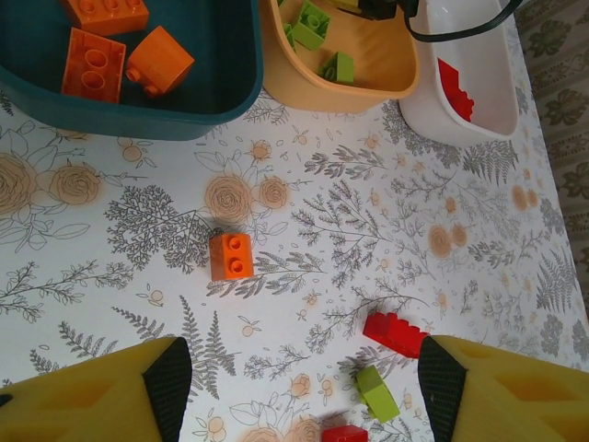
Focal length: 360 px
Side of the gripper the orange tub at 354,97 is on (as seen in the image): right
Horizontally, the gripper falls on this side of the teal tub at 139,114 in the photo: right
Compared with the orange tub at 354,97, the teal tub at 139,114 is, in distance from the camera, closer.
